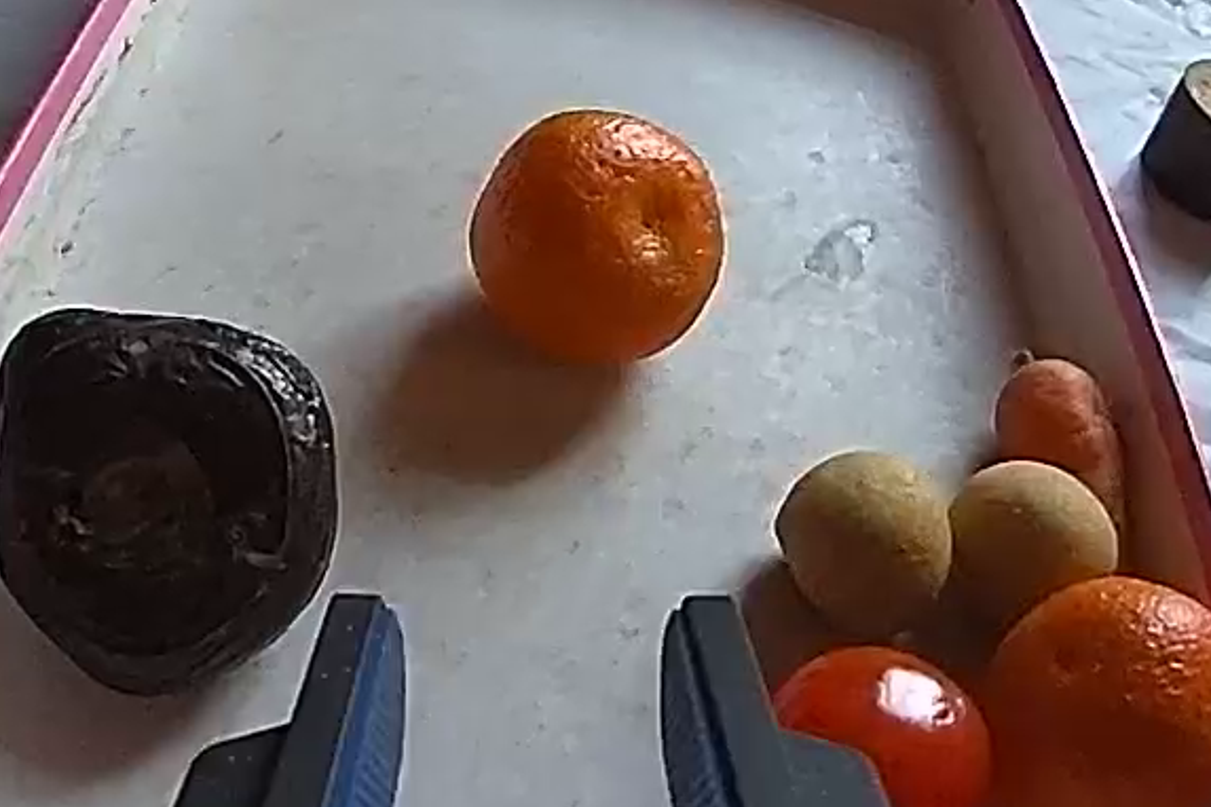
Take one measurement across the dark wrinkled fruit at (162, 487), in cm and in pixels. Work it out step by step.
Physical span ≈ 4.7 cm
Edges: (149, 694), (174, 317)
Span in the image = sqrt((174 - 149)^2 + (694 - 317)^2) = 378 px
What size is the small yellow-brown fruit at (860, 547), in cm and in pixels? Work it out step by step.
Physical span ≈ 2.5 cm
Edges: (801, 592), (938, 489)
Span in the image = sqrt((938 - 801)^2 + (592 - 489)^2) = 171 px
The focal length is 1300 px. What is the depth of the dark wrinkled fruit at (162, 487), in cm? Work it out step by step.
Depth = focal length * physical span / span in the image = 1300 * 4.7 / 378 = 16.2 cm
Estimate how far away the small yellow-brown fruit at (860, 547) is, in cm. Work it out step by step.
Depth = focal length * physical span / span in the image = 1300 * 2.5 / 171 = 19.0 cm
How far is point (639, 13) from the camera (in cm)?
29.9
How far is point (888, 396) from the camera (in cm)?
22.5
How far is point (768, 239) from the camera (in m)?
0.25
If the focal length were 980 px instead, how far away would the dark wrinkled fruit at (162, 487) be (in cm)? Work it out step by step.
Depth = focal length * physical span / span in the image = 980 * 4.7 / 378 = 12.2 cm
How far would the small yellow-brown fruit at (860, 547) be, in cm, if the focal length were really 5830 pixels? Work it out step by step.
Depth = focal length * physical span / span in the image = 5830 * 2.5 / 171 = 85.2 cm
